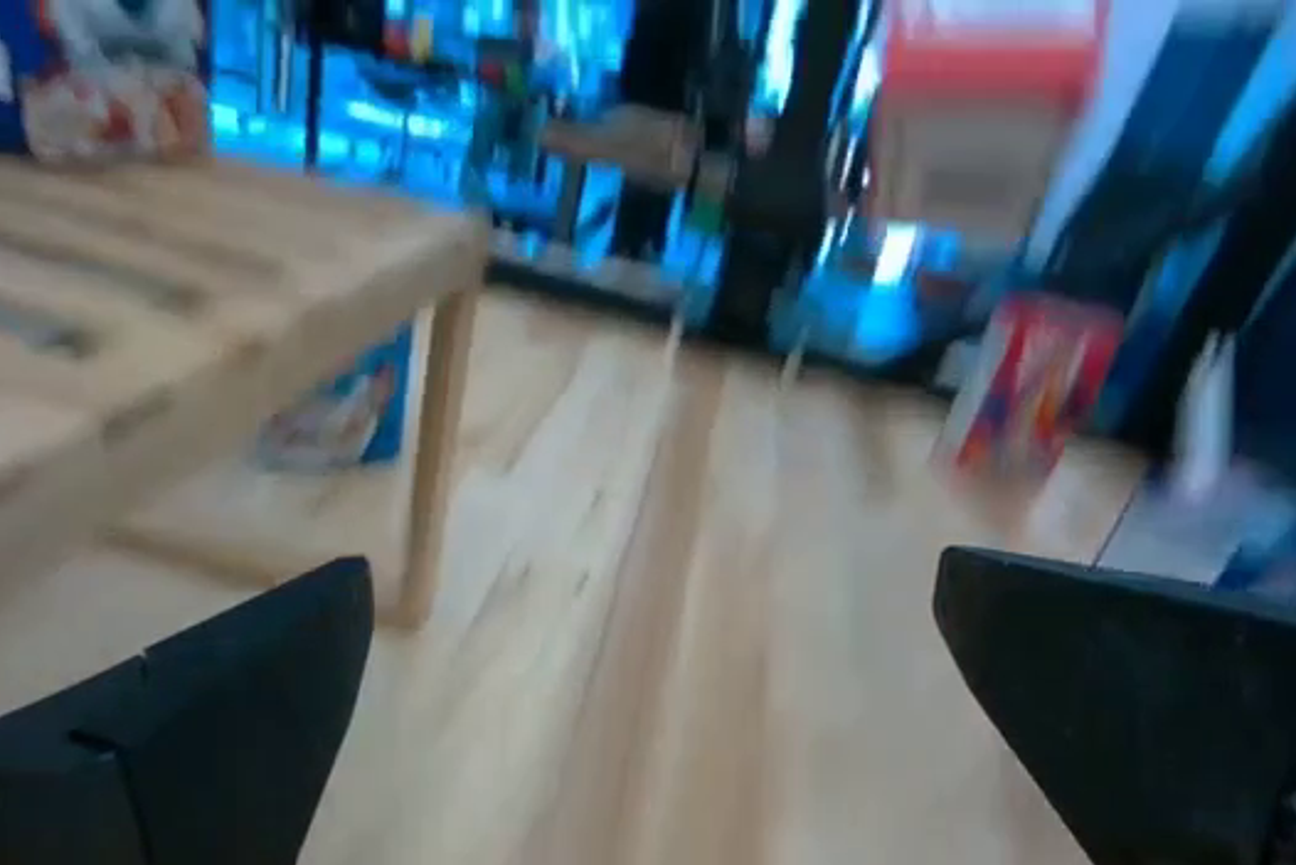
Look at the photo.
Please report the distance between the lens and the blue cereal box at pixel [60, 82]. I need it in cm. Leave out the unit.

19.8

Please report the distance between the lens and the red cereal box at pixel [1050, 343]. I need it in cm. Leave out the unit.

56.3

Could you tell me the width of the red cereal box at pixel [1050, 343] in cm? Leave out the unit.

9.2

